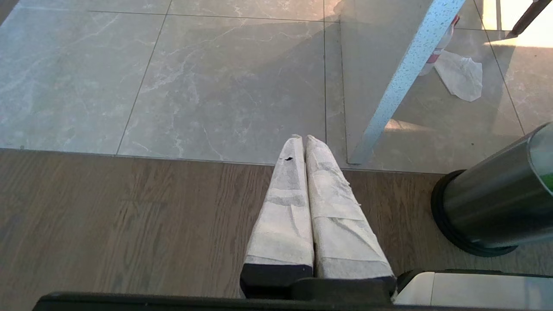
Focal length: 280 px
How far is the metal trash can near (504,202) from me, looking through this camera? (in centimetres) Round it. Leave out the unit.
54

